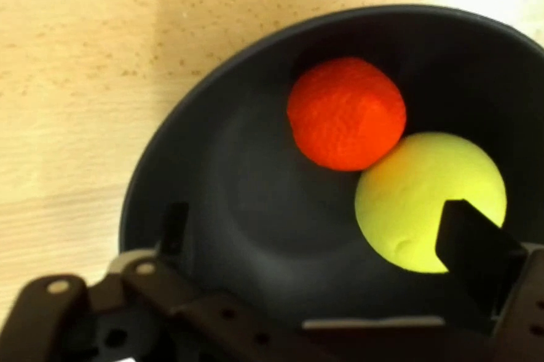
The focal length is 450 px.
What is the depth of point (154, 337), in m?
0.111
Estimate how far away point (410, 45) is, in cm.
16.0
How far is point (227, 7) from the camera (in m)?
0.179
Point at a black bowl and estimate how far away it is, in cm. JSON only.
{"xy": [279, 249], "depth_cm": 22.9}
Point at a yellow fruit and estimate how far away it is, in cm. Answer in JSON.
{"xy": [437, 169], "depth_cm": 17.5}
